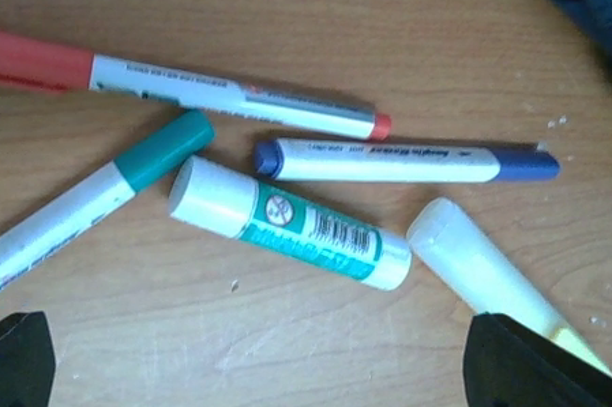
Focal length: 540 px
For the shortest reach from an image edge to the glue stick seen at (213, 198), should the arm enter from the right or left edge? Left
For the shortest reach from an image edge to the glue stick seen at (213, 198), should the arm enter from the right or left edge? Left
